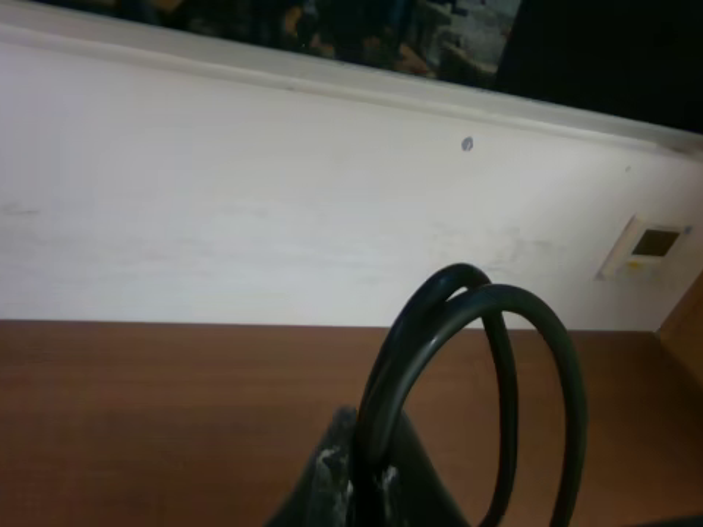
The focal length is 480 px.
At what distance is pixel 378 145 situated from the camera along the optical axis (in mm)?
607

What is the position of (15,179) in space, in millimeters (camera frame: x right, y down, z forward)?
(-377, -95, 554)

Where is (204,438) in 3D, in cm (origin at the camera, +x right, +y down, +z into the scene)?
(-17.3, 20.7, 57.2)

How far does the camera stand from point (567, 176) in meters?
0.687

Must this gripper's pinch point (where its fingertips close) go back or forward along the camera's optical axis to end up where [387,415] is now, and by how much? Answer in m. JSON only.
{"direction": "back", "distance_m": 0.017}

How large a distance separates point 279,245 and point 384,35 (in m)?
0.311

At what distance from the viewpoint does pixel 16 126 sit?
20.54 inches

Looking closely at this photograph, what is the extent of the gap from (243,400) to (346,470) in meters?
0.595

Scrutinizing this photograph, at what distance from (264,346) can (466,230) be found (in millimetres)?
348

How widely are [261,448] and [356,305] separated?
0.266 m

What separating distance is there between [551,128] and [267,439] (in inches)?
21.79

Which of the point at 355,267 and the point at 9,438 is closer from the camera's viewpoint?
the point at 9,438

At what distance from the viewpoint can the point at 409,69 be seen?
0.646m

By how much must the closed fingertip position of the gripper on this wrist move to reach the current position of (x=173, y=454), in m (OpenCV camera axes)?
(-0.206, 0.183, 0.455)

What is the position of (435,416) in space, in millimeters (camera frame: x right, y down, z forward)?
(120, 217, 668)

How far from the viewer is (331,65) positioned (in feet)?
1.899

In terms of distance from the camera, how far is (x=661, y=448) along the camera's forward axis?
0.700 metres

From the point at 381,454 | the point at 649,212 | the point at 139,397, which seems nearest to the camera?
the point at 381,454

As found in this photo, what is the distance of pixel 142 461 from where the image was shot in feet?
1.756

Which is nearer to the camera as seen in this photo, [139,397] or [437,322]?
[437,322]

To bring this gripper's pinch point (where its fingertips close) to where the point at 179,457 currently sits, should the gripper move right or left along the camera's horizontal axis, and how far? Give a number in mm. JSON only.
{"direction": "left", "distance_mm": 199}

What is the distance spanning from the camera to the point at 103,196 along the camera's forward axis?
0.583 metres

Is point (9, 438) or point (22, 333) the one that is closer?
point (9, 438)

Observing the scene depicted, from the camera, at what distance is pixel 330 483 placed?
0.211ft

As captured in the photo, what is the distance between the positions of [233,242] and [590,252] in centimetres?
58.4

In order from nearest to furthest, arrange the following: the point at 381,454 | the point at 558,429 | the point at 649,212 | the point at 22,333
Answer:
the point at 381,454, the point at 22,333, the point at 558,429, the point at 649,212

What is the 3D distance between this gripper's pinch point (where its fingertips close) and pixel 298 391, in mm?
586
